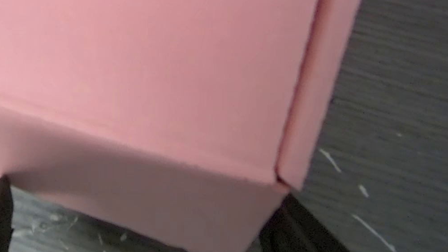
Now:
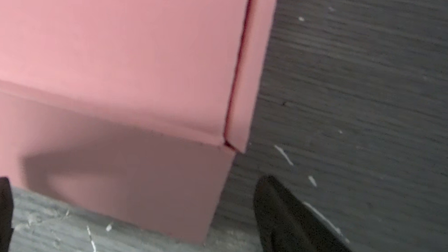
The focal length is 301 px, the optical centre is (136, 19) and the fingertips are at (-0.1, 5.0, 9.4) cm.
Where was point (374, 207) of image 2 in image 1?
[437, 223]
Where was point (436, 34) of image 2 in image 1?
out of view
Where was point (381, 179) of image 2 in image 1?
[446, 191]
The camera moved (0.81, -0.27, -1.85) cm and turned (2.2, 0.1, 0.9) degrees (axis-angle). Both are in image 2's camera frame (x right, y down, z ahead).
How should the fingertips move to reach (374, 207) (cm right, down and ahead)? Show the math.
Same point in image 1: (437, 223)
Lens distortion: small
With the camera's turn undone = (437, 223) rotated by (-2.2, -0.1, -0.9) degrees = (447, 235)
Disparity in x = 447 - 374 = 73 px
Pixels from centre = 447 - 136 = 311 px
Depth = (focal length * move right - pixels from centre * move ahead) / disparity = (301 * 0.81 - 311 * (-1.85)) / 73 = (243.81 - (-575.35)) / 73 = 819.16 / 73 = 11.2 cm
Right of the camera: about 8.9 cm
Down from the camera: about 6.5 cm
Offset = (right, down, depth) - fingertips = (8.9, 6.5, 11.2) - (-0.1, 5.0, 9.4) = (9.0, 1.5, 1.8) cm
Would the fingertips close on that exact spot? no
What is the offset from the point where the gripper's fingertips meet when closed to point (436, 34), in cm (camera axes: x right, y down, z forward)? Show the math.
Same point in image 1: out of view, so can't triangulate
Depth by eye: about 11.4 cm
Right of the camera = (x - centre x) * depth / focal length = (436 - 136) * 11.4 / 301 = 11.4 cm
Down from the camera = (y - centre y) * depth / focal length = (34 - 19) * 11.4 / 301 = 0.6 cm
Offset = (right, down, depth) - fingertips = (11.4, 0.6, 11.4) - (-0.1, 5.0, 9.4) = (11.5, -4.4, 2.0) cm
Would the fingertips close on that exact spot? no
